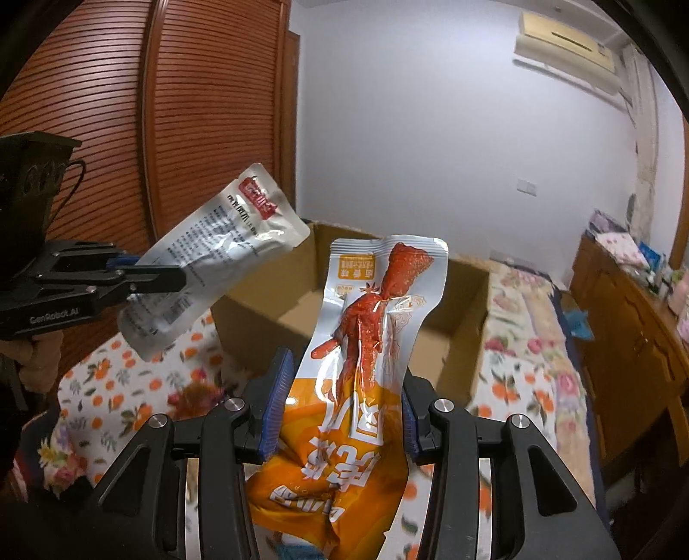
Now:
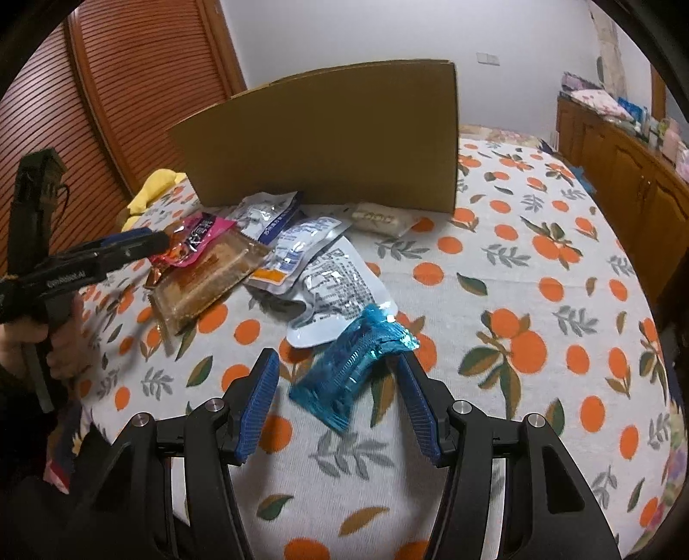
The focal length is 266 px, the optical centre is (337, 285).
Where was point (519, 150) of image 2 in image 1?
[518, 368]
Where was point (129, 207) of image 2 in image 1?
hidden
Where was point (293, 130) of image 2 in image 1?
hidden
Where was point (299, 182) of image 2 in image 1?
hidden
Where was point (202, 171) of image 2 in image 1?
[229, 333]
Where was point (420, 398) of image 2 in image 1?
on the gripper
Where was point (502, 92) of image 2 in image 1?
[532, 224]
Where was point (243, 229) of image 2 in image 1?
hidden
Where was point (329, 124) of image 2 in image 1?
hidden
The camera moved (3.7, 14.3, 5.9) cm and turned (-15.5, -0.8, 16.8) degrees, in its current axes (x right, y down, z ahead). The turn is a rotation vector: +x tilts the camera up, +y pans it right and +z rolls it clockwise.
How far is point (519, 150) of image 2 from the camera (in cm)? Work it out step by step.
Match in image 1: (518, 368)
Lens distortion: too large to triangulate
Depth by eye: about 27.3 cm
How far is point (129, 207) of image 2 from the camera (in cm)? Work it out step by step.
Match in image 1: hidden, so can't triangulate
Depth by eye: about 52.3 cm
